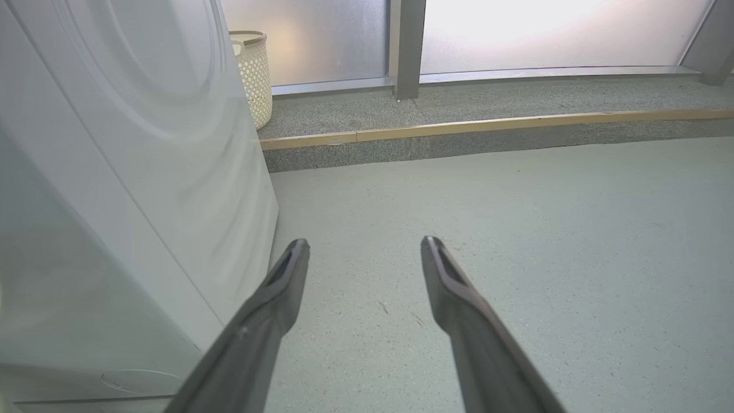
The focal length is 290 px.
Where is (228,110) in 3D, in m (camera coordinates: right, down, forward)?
(-0.244, -0.167, 0.489)

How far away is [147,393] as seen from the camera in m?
0.398

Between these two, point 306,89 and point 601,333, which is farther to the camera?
point 306,89

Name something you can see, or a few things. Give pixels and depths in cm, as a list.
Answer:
- raised step (487, 132): 100.7 cm
- perforated cream bin (250, 74): 80.2 cm

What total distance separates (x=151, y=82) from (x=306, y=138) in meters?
0.649

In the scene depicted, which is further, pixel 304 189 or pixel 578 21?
pixel 578 21

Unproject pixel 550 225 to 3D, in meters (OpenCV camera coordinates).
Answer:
(0.498, 0.053, 0.767)

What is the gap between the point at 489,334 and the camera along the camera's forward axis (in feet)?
0.234

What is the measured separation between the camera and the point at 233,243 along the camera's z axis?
47.7 centimetres

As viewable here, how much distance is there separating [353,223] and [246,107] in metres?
0.389

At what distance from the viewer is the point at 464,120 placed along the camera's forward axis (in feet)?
3.251

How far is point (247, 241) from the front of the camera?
1.768 feet

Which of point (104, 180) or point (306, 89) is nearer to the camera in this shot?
point (104, 180)

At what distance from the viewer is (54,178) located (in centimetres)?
18.1

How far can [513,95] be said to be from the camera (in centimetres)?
114.7

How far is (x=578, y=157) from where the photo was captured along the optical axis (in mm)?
1032

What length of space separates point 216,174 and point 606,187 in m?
1.095

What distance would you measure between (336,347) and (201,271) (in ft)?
0.946
